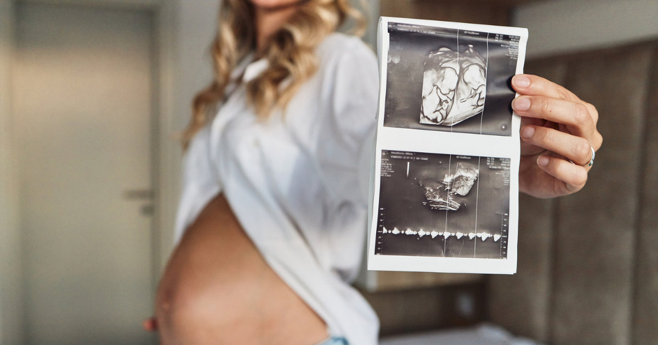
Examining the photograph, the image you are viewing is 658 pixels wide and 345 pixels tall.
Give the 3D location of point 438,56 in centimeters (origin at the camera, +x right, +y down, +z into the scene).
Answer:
(10, -10, 36)

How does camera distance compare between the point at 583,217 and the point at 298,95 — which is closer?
the point at 298,95

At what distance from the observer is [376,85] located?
587mm

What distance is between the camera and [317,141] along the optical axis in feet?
2.13

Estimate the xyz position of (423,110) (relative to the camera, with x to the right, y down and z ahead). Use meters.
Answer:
(0.08, -0.05, 0.36)

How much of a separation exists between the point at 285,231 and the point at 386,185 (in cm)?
35

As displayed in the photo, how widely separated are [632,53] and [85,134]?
83.6 inches

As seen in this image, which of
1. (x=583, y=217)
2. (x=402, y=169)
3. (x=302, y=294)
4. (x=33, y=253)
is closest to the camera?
(x=402, y=169)

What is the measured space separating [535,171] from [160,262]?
6.81 feet

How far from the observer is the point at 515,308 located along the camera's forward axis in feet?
4.25

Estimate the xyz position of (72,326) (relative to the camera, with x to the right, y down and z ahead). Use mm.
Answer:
(-1252, 749, 2029)

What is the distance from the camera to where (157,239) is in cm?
217

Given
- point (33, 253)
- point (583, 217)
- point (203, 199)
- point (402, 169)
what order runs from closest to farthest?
point (402, 169) < point (203, 199) < point (583, 217) < point (33, 253)

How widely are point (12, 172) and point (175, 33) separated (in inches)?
36.9

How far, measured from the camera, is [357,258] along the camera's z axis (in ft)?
2.51

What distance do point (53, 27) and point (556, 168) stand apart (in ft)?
7.04

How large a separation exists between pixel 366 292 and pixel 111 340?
4.69 feet

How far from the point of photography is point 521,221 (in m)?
1.25

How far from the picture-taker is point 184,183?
88 cm

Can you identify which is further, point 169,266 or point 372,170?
point 169,266

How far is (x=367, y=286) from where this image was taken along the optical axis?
1386 mm

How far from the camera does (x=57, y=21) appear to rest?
6.10 ft

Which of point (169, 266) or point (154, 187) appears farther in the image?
point (154, 187)
